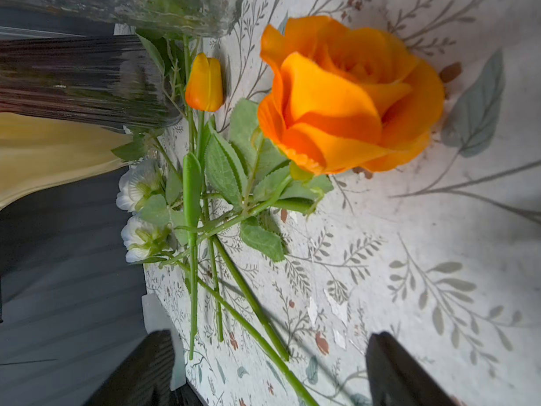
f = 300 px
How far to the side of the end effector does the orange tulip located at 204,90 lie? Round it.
Left 6 centimetres.
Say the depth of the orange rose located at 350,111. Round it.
10 centimetres.
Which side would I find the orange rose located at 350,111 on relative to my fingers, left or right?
Right.
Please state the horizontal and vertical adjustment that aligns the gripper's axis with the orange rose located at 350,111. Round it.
Right 2 centimetres, up 6 centimetres.
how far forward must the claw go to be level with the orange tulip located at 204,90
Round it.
19 centimetres.
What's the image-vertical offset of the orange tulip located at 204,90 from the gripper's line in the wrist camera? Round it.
Up 4 centimetres.
